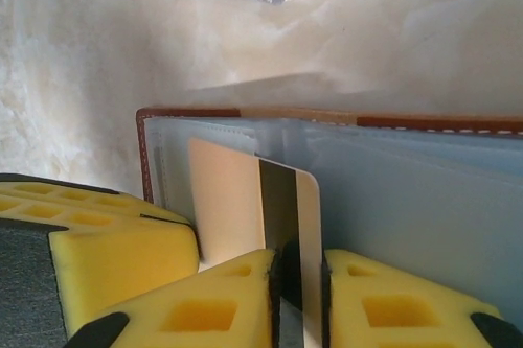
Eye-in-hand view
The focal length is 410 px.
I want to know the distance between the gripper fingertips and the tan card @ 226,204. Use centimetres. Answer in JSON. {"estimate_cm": 3}
